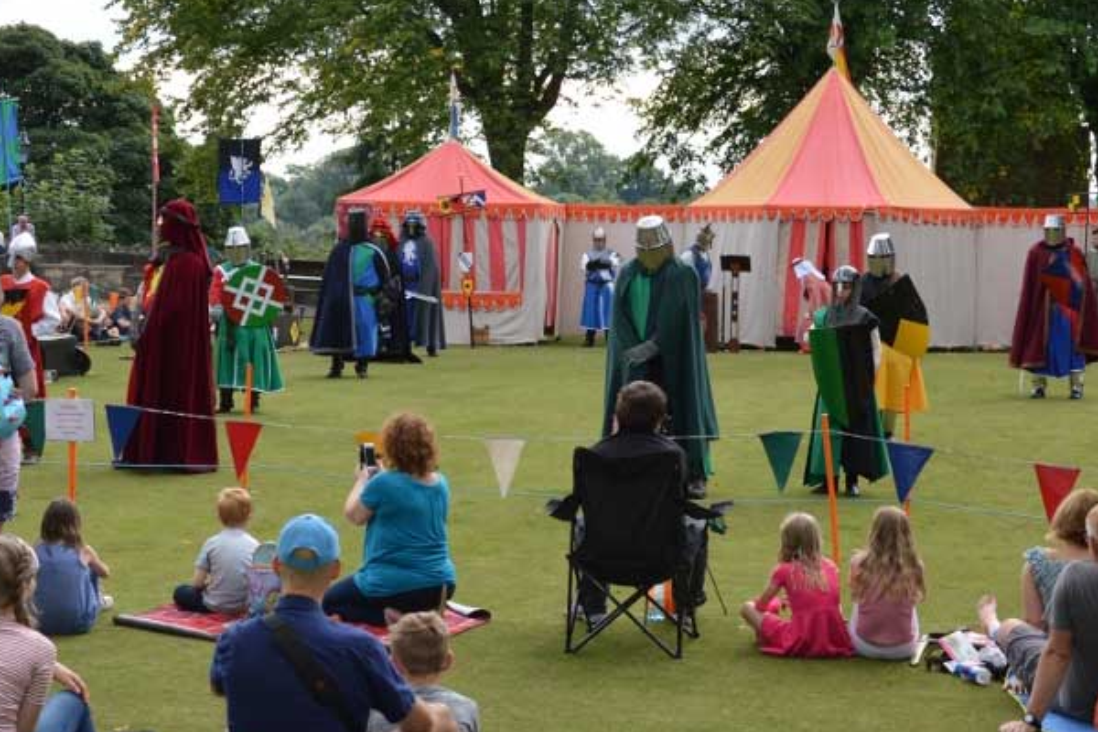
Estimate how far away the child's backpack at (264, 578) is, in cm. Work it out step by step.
Endpoints: (264, 542), (264, 612)
Physical size ≈ 31.2 cm
Size in pixels = 612 - 542 = 70 px
Focal length ≈ 2070 px
Distance from the camera = focal length × physical size / size in pixels = 2070 × 31.2 / 70 = 922.6 cm
